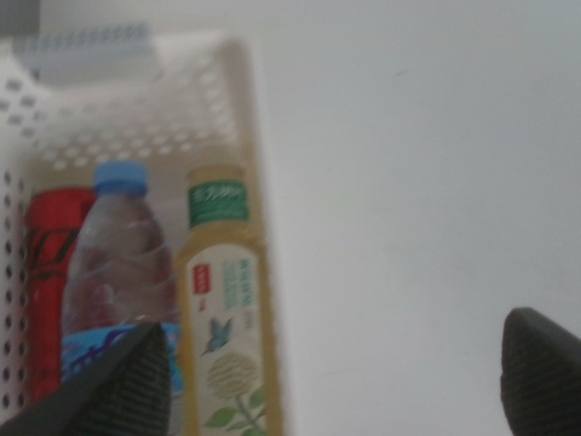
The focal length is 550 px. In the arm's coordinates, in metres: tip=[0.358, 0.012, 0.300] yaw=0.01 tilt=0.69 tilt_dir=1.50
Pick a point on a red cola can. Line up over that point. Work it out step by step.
Red cola can: pixel (52, 291)
Spot straight below the gripper: (309, 388)
Error right in the picture: about -0.160 m
Error up in the picture: about 0.061 m
Picture right, in the arm's axes = (cos(yaw), sin(yaw)) = (cos(0.01), sin(0.01)) = (1.000, 0.010)
Picture up, in the arm's axes = (-sin(yaw), cos(yaw)) = (-0.010, 1.000)
Move = error right * picture right + error up * picture up = -0.160 * (1.000, 0.010) + 0.061 * (-0.010, 1.000) = (-0.161, 0.059) m
Target = tip + move = (0.358, 0.012) + (-0.161, 0.059) = (0.197, 0.071) m
Length of the move = sqrt((-0.161)^2 + 0.059^2) = 0.171 m
Lined up before moving (within 0.02 m)? 0.171 >= 0.02, so no
